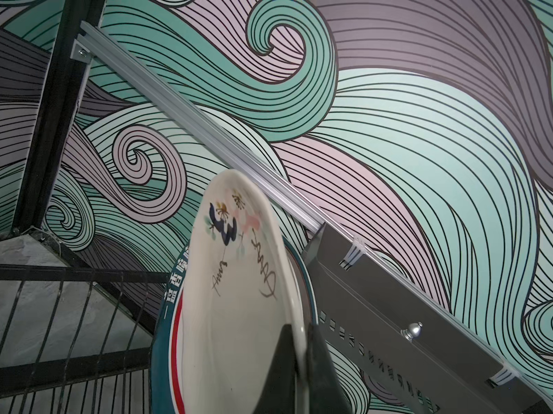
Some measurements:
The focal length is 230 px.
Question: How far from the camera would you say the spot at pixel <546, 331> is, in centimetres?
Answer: 31.3

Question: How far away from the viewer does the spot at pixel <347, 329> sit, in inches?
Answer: 9.4

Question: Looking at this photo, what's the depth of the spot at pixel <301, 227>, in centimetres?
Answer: 38.1

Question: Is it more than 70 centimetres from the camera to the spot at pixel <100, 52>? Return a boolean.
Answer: false

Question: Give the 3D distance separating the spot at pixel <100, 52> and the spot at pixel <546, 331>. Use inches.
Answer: 30.9

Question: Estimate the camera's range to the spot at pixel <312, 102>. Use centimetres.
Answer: 34.0

